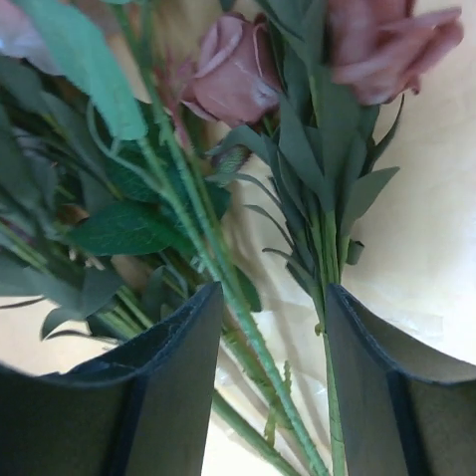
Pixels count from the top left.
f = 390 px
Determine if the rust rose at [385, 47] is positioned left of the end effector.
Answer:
no
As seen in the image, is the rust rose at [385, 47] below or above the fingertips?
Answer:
above
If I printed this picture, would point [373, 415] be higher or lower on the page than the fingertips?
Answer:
lower
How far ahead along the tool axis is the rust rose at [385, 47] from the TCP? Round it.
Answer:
0.05 meters
